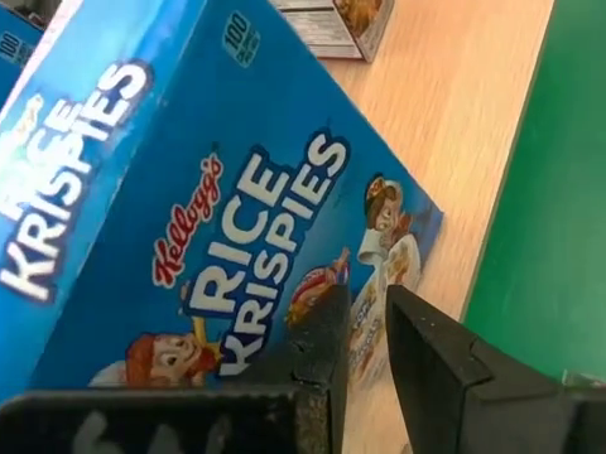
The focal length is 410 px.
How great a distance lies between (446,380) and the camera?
6.3cm

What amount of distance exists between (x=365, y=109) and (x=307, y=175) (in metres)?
0.113

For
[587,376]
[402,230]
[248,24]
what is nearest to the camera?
[248,24]

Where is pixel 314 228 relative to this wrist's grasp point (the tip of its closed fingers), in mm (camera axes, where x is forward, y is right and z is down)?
(-18, -15, -20)

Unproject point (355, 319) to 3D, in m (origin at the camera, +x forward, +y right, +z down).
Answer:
(0.119, 0.015, 0.027)

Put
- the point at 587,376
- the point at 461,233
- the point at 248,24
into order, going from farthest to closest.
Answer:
the point at 587,376 → the point at 461,233 → the point at 248,24

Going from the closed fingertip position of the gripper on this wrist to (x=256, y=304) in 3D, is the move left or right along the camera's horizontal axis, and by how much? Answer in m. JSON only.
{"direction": "left", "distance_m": 0.027}

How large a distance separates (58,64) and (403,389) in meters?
0.088

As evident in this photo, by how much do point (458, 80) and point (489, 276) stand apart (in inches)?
6.20

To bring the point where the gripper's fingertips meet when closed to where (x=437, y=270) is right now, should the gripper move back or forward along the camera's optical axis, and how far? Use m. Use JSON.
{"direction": "forward", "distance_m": 0.040}

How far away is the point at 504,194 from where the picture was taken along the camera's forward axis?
28.4 cm

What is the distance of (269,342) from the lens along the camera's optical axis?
9.1 centimetres

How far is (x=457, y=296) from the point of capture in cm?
14.4

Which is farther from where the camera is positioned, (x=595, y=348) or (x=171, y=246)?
(x=595, y=348)

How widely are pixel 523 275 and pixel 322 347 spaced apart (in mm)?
241

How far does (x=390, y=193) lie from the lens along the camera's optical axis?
0.113 m

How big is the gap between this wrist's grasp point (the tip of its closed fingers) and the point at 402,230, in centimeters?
2.9

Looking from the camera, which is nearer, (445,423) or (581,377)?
(445,423)

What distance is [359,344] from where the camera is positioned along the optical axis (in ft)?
0.415

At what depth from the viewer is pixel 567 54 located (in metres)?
0.289

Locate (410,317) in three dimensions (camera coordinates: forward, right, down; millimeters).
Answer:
(83, 22, 19)

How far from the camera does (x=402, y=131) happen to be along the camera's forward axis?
172mm

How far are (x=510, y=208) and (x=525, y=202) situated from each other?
0.011 meters

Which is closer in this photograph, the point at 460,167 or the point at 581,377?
the point at 460,167

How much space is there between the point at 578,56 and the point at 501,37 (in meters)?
0.178

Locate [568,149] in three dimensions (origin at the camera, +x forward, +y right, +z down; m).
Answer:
(0.271, 0.184, -0.054)

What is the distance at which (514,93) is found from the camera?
15.4 cm
